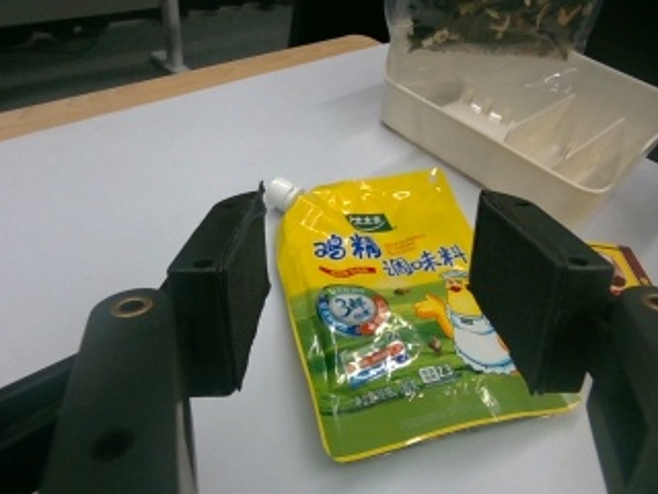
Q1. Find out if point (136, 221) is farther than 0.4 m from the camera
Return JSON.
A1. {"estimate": false}

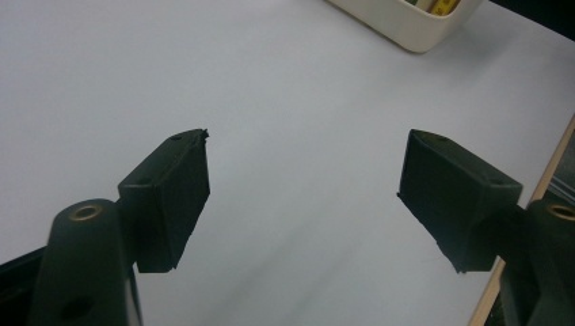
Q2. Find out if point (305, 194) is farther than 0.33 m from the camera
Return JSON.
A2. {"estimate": false}

